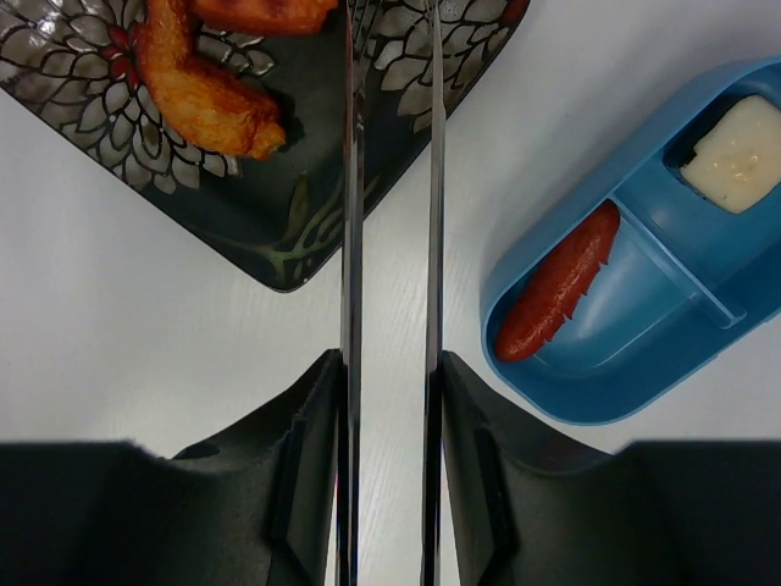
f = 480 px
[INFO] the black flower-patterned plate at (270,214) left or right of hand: left
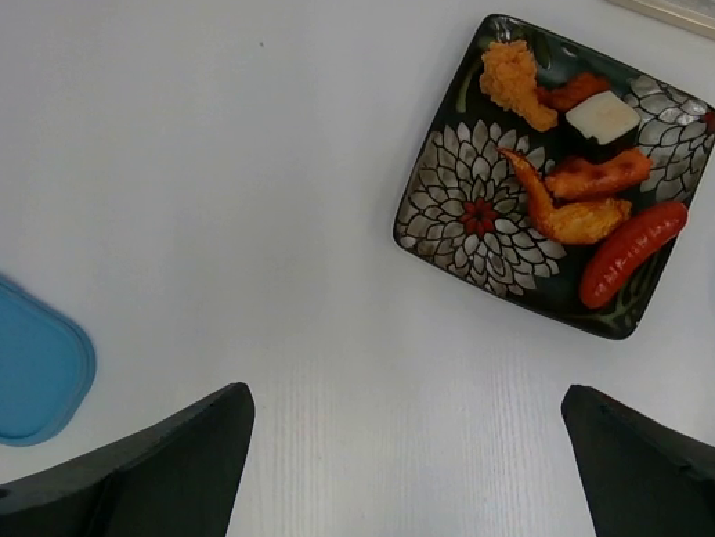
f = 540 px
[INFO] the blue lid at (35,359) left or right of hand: left
